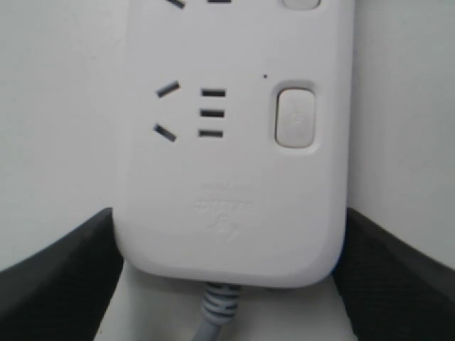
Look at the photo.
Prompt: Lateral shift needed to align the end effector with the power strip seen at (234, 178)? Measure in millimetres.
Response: Right: 1 millimetre

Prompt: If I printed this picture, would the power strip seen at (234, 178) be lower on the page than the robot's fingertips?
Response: No

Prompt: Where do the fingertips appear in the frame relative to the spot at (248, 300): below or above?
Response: Above

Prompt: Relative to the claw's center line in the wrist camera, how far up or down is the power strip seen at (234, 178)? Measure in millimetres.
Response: Up: 29 millimetres

